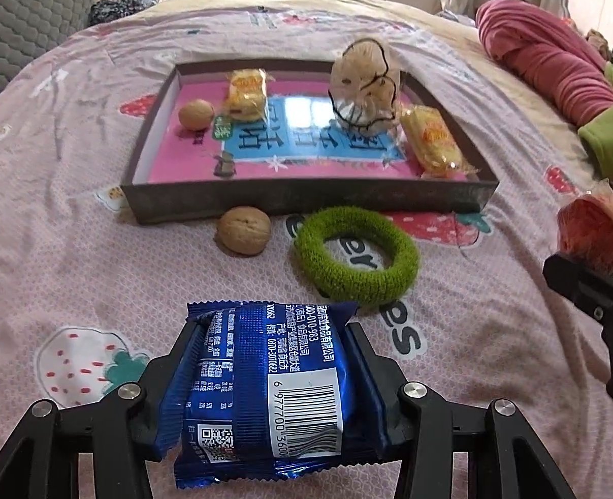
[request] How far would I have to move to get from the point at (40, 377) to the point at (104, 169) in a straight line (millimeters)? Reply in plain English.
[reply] The distance from the point at (40, 377) to the point at (104, 169) is 186 millimeters.
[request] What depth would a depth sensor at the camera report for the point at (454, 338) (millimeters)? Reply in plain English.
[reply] The camera's distance to the point at (454, 338) comes out to 168 millimeters.
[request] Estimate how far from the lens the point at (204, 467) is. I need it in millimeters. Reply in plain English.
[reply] The point at (204, 467) appears at a camera distance of 80 millimeters.
